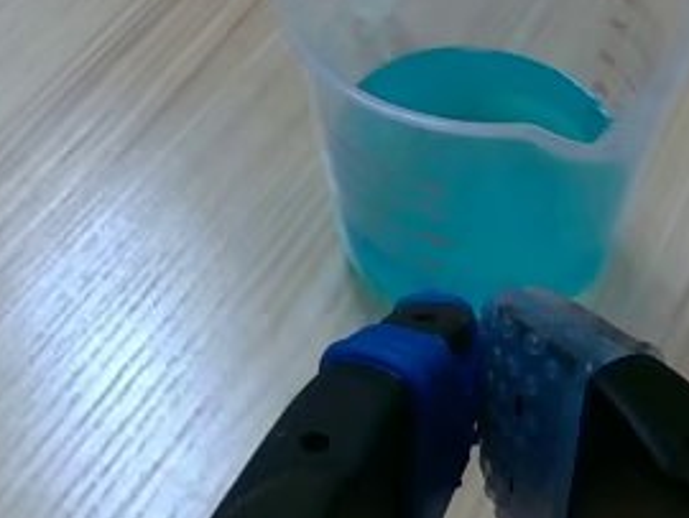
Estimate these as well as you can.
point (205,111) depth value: 31.0 cm
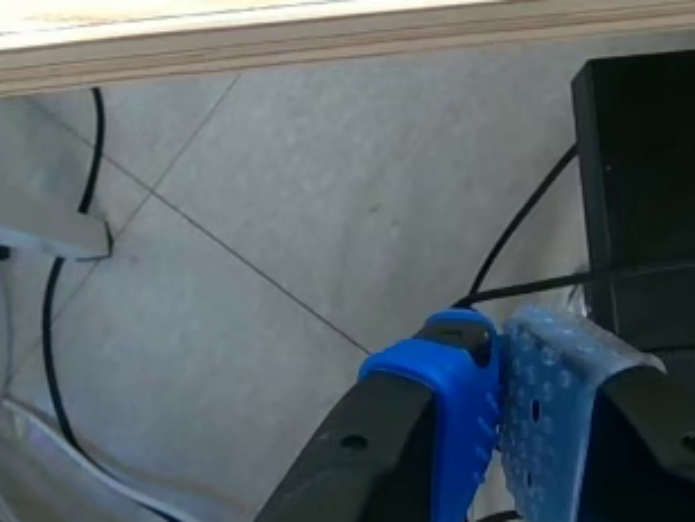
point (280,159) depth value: 80.2 cm
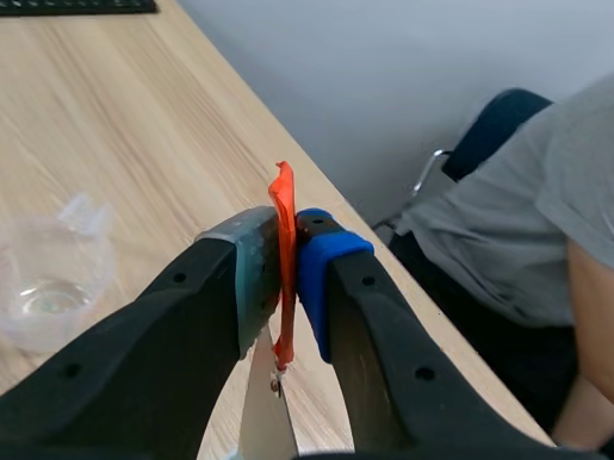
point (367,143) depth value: 106.8 cm
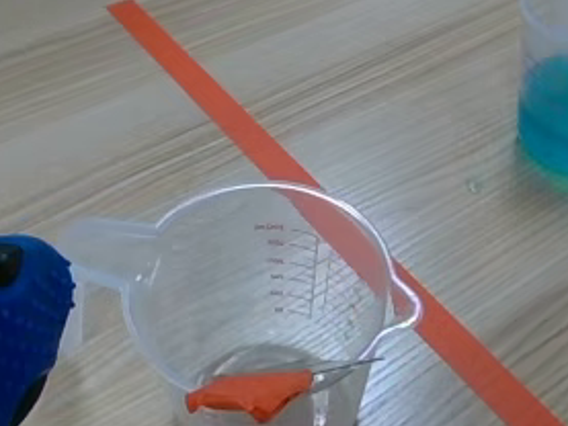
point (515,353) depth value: 35.4 cm
